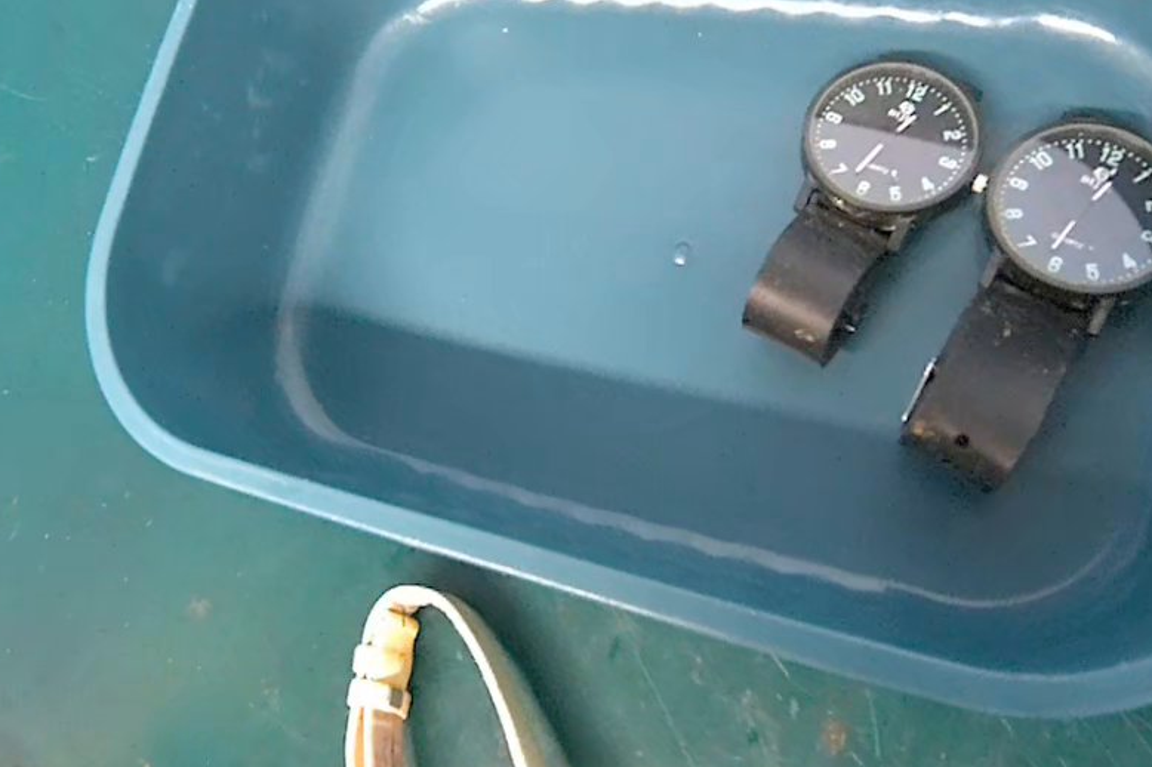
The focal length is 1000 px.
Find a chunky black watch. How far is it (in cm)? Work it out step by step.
Location: (892, 138)
Endpoints: (790, 347), (929, 68)
Span in the image = √((929 − 790)² + (347 − 68)²) = 312 px
Real span ≈ 7.4 cm
Depth = focal length × real span ÷ span in the image = 1000 × 7.4 ÷ 312 = 23.7 cm
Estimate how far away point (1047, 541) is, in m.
0.21
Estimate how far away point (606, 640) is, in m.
0.24
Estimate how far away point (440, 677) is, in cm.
24.7
